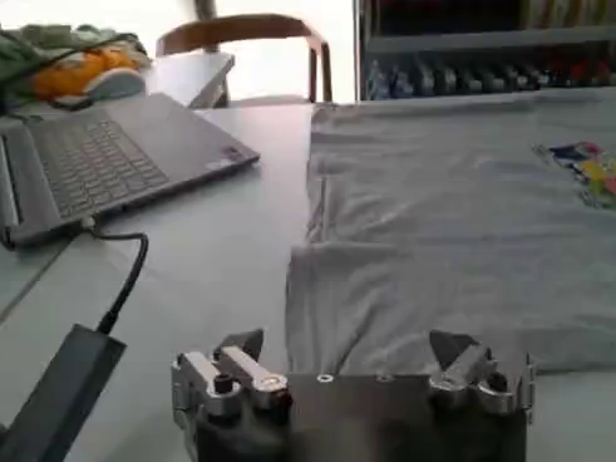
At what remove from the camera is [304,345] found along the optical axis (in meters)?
0.264

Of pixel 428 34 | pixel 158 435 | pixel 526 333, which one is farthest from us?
pixel 428 34

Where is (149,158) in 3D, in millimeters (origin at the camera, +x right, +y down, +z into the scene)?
(-183, -84, 487)

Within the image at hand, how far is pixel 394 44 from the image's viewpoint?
124.3cm

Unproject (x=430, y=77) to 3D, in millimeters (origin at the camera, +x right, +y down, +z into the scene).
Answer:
(398, -497, 1327)

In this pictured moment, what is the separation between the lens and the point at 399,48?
4.116ft

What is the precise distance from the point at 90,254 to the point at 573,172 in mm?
469

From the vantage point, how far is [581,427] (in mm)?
207

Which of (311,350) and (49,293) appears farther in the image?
(49,293)

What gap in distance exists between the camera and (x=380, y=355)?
25.3 cm

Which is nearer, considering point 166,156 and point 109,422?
point 109,422

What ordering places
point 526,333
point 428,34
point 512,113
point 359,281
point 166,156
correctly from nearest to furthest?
point 526,333
point 359,281
point 166,156
point 512,113
point 428,34

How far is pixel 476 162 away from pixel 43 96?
765mm

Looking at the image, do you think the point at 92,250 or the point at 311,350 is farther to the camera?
the point at 92,250

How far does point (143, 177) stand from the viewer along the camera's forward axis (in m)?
0.447

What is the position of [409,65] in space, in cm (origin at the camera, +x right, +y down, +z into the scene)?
(35.9, -58.2, 145.2)

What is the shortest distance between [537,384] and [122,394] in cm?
24.1

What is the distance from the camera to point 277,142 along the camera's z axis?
0.531m

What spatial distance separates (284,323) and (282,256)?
0.073 meters

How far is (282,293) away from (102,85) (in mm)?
642

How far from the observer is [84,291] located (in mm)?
326

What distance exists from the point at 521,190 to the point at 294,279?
241 millimetres

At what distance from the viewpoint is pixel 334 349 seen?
0.259m
